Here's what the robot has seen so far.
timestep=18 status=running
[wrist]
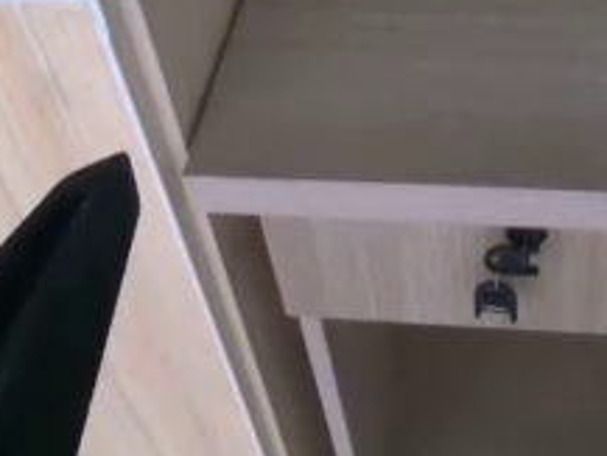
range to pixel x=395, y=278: 20.0 in.
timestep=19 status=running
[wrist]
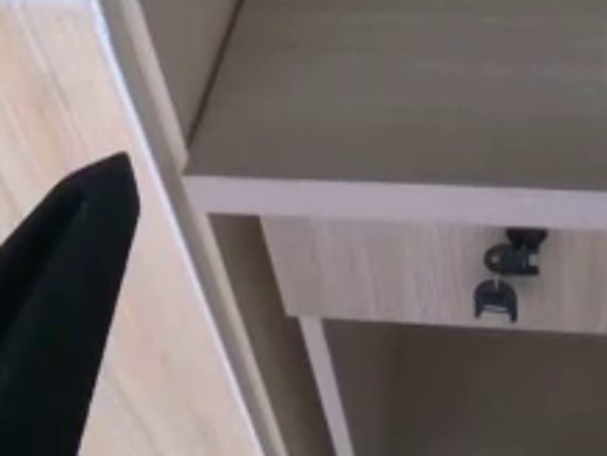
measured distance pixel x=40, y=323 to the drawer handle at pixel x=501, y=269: 15.7 in.
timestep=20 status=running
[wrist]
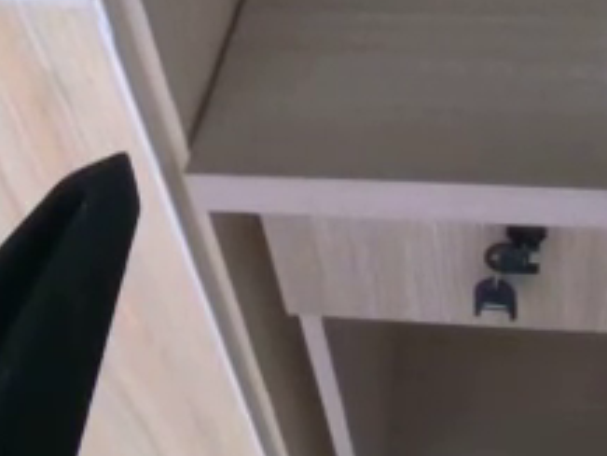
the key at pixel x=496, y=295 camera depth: 19.3 in.
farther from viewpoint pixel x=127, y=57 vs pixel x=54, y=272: Pixel x=127, y=57.
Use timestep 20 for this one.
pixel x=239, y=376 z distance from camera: 23.9 in.
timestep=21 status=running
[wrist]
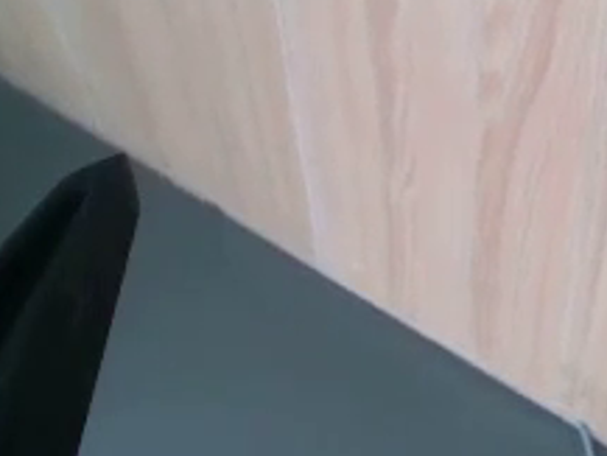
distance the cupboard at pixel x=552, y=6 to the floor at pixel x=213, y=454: 26.0 in.
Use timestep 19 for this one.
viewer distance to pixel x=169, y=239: 19.5 in.
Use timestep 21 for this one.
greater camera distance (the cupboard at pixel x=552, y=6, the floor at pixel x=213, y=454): The floor.
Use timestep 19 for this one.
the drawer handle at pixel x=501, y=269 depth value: 18.8 in.
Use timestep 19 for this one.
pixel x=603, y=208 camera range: 16.9 in.
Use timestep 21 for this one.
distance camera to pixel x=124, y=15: 38.4 in.
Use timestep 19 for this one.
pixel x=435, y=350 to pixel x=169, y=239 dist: 21.8 in.
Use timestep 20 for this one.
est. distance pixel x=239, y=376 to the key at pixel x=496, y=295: 7.7 in.
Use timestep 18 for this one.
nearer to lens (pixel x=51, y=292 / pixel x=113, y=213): Pixel x=51, y=292.
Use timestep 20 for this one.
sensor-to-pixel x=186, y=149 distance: 18.4 in.
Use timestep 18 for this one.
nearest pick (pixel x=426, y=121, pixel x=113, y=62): Pixel x=113, y=62.
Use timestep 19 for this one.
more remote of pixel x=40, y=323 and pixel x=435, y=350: Pixel x=435, y=350.
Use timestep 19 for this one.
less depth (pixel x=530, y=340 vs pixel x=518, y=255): Pixel x=518, y=255.
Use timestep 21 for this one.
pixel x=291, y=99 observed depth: 34.8 in.
